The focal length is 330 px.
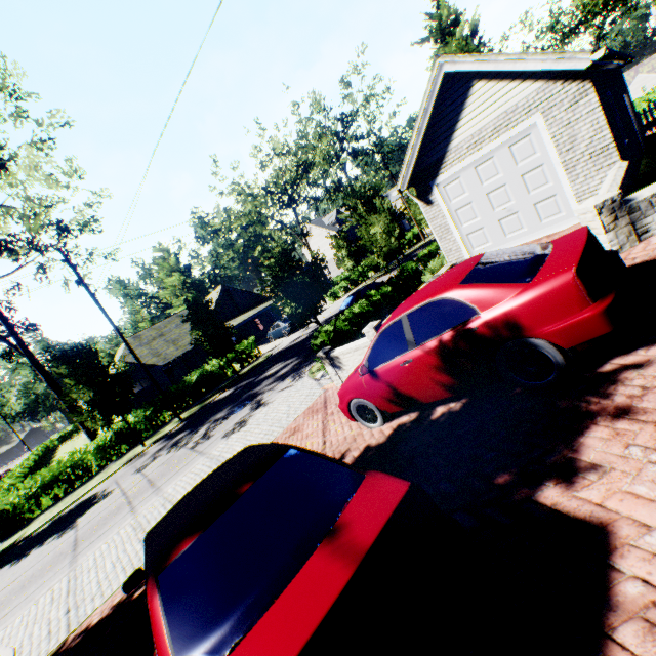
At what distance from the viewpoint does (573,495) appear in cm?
255

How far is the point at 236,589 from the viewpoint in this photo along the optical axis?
1.91m

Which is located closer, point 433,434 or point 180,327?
point 433,434

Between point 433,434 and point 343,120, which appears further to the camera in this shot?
point 343,120

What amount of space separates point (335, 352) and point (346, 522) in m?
8.39

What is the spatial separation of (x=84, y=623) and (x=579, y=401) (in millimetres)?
9972

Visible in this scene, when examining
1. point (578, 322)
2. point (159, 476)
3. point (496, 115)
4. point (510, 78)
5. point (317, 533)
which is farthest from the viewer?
point (159, 476)

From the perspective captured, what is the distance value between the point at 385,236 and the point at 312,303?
7373 millimetres

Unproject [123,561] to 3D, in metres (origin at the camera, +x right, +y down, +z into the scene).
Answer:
(-5.17, 5.90, 8.30)

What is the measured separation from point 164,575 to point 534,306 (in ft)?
13.1

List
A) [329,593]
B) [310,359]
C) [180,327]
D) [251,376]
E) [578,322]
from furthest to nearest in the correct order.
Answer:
[180,327] > [251,376] > [310,359] > [578,322] > [329,593]

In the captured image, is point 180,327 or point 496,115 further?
point 180,327

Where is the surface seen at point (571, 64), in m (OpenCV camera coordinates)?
(5.64, -6.11, 7.59)

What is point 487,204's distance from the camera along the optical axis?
10656 mm

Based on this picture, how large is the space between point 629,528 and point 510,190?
10312 mm

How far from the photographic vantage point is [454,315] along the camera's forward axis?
4.17 metres

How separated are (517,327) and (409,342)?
1478mm

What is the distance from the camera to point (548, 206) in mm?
9648

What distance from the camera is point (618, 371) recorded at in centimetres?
328

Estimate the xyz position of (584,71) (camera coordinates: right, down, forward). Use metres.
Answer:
(6.16, -6.16, 7.87)

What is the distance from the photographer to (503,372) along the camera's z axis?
3979mm

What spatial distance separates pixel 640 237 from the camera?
516cm

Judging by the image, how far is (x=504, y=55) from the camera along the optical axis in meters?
8.17
